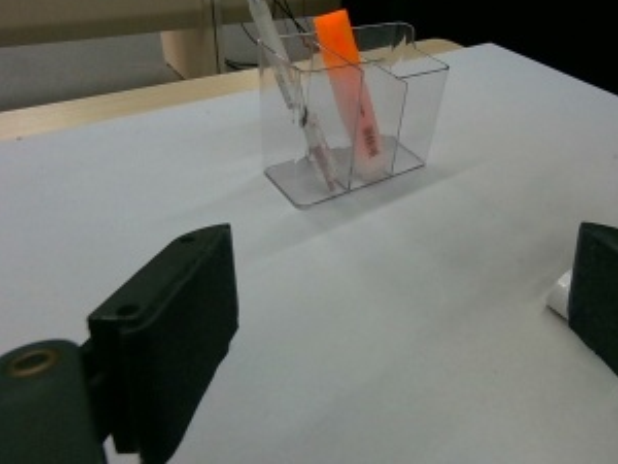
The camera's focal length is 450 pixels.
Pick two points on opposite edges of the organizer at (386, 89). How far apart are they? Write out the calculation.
Physical size ≈ 13.4 cm
Edges: (262, 125), (440, 104)
Size in the image = sqrt((440 - 262)^2 + (125 - 104)^2) = 179 px
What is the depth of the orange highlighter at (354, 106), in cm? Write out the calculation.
Physical size ≈ 12.0 cm
Edges: (328, 13), (375, 177)
Size in the image = sqrt((375 - 328)^2 + (177 - 13)^2) = 171 px
Distance = focal length * physical size / size in the image = 450 * 12.0 / 171 = 31.6 cm
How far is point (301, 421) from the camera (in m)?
0.202
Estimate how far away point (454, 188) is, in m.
0.364
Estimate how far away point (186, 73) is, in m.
2.044
